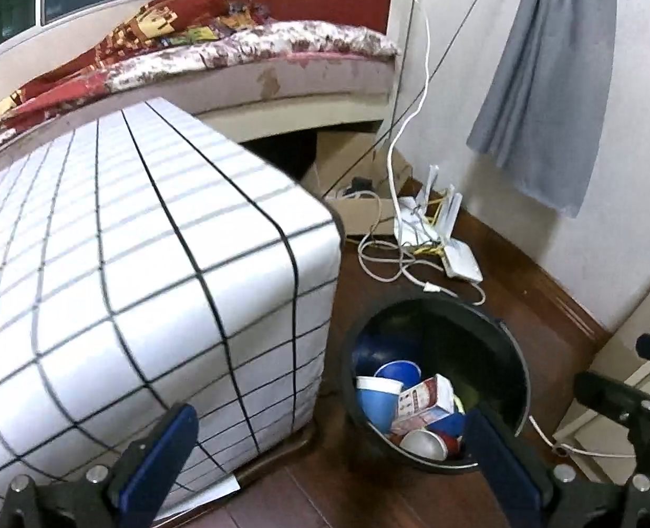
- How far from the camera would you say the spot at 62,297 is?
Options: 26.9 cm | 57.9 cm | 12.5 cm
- 12.5 cm
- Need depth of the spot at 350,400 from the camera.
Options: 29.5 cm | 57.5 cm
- 29.5 cm
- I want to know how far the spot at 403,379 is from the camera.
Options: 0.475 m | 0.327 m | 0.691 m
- 0.475 m
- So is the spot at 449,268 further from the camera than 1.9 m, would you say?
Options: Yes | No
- No
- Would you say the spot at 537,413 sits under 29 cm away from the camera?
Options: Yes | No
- No
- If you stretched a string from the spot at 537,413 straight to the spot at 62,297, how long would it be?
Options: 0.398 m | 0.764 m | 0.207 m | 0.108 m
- 0.764 m
